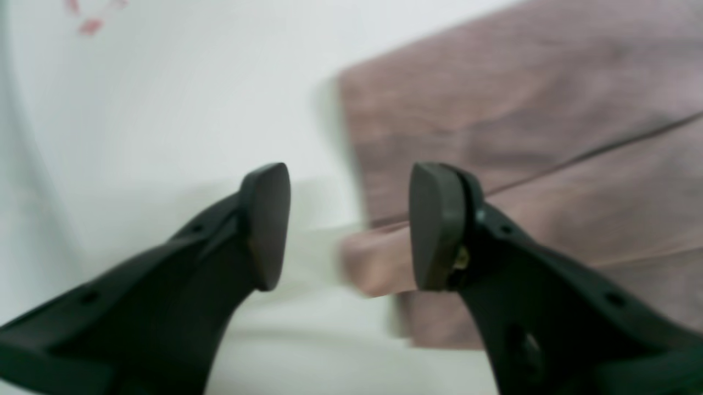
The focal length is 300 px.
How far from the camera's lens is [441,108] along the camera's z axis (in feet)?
0.537

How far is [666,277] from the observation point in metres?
0.147

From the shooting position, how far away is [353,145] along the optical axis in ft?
0.620

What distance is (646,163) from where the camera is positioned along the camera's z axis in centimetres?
13.8

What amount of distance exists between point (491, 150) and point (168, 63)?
0.781ft

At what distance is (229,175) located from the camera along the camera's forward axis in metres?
0.233

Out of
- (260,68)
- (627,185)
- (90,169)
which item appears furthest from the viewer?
(90,169)

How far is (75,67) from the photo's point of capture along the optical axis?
0.262 metres

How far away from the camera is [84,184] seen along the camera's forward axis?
301 mm

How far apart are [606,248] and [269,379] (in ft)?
0.941

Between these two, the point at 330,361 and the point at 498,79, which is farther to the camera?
the point at 330,361

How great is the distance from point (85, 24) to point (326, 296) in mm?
301

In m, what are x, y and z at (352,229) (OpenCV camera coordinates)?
(-0.003, 0.020, 0.206)

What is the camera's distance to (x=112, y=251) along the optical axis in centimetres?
31.0

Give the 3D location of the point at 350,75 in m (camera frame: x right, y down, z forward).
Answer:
(-0.004, -0.074, 0.178)

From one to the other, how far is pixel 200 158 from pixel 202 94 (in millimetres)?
50

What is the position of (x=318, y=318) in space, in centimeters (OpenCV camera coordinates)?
(-3.2, 9.5, 24.1)

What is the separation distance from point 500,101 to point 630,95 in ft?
0.179

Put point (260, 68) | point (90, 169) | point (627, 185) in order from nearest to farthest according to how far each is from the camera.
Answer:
point (627, 185)
point (260, 68)
point (90, 169)

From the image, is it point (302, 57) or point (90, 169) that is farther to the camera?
point (90, 169)

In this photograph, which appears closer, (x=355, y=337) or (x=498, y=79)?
(x=498, y=79)

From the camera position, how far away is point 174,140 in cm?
24.5

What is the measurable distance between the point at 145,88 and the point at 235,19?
105mm
